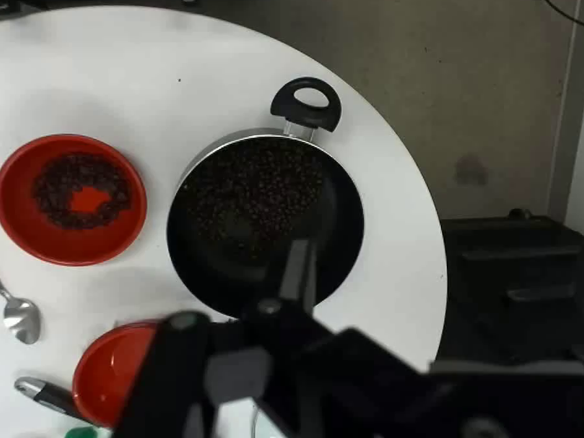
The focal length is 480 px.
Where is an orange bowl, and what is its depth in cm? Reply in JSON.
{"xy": [56, 245], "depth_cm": 59.6}
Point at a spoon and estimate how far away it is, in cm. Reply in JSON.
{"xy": [22, 316], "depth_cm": 63.1}
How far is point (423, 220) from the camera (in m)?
0.735
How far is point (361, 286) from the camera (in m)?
0.740
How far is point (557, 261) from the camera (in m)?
1.113
